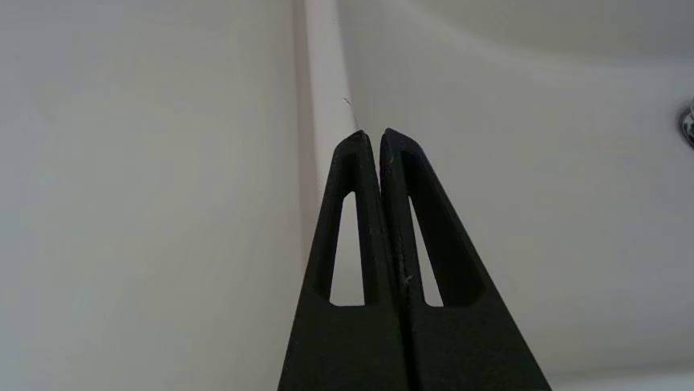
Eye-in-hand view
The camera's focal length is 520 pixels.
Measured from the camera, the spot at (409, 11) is 38.6 centimetres away.
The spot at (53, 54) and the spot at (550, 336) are 34.1 centimetres apart.
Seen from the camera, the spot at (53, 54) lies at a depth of 31.8 centimetres.
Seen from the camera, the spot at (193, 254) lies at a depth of 23.7 centimetres.
